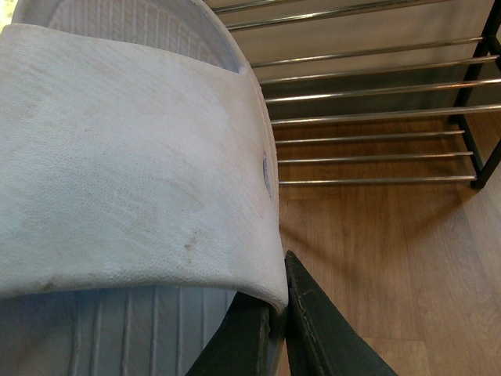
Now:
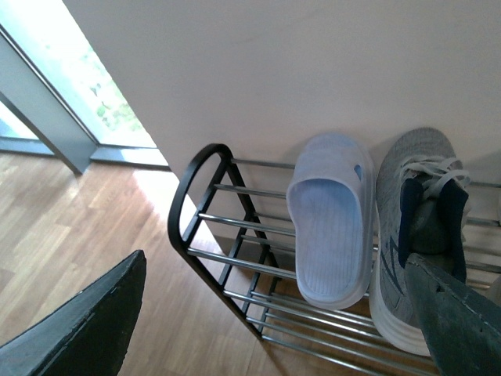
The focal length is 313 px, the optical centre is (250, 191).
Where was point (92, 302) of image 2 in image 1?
on the gripper
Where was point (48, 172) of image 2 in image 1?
out of view
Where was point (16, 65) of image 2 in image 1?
out of view
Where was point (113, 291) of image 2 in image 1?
on the gripper
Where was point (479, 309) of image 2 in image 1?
on the gripper
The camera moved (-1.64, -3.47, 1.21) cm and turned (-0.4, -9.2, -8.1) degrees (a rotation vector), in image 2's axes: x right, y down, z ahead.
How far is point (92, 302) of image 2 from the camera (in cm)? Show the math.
Match in image 1: it moves with the camera, so can't triangulate
Depth by eye ≈ 7.2 cm
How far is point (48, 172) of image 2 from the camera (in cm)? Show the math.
Match in image 1: out of view, so can't triangulate
Depth by eye ≈ 177.0 cm
